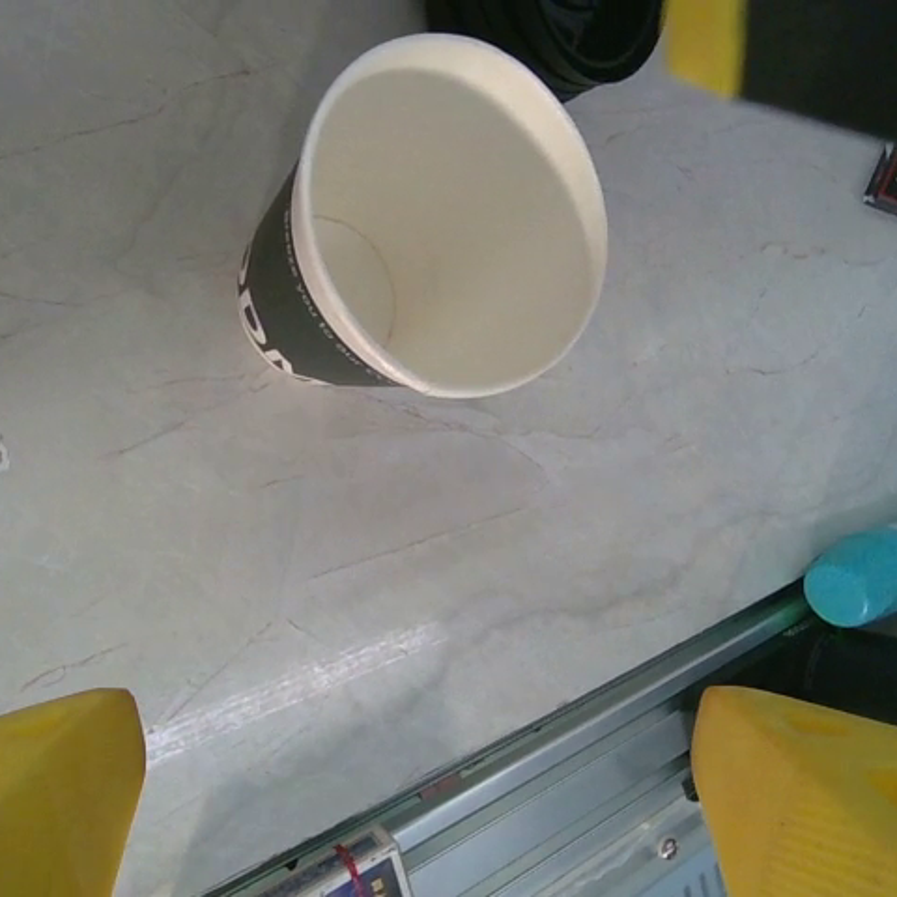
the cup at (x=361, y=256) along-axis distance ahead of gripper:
8.6 inches
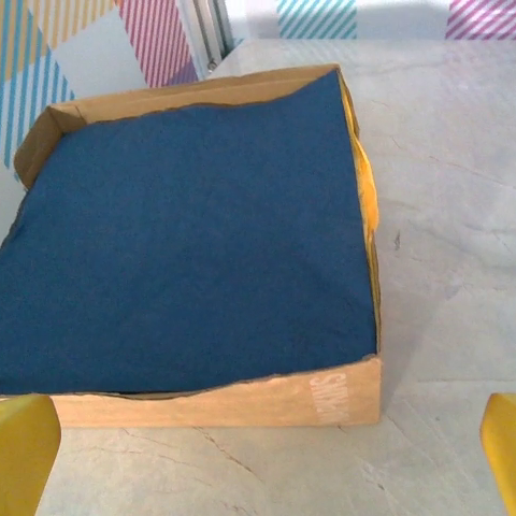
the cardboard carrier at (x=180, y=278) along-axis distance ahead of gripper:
4.1 inches
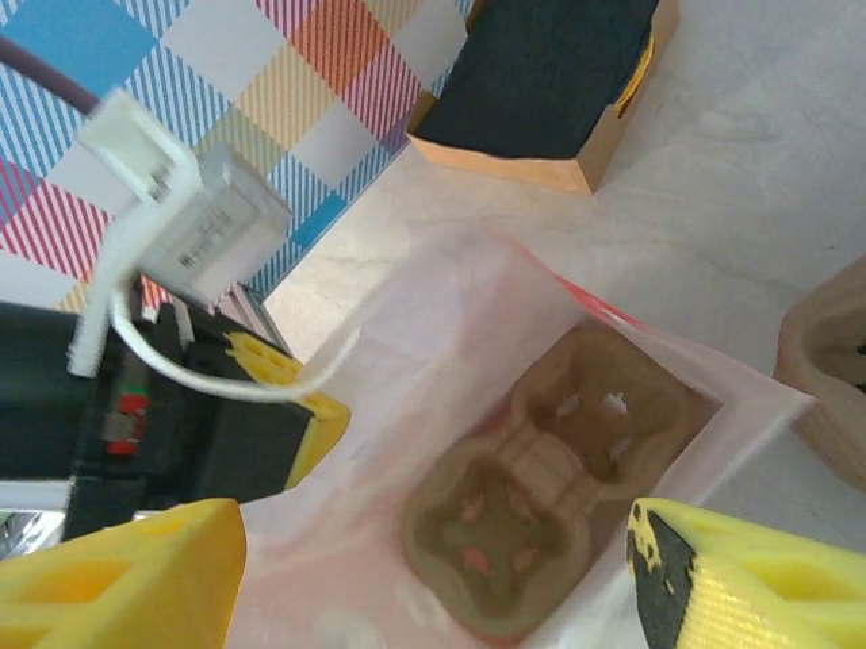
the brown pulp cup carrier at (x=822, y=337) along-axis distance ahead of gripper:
6.6 inches
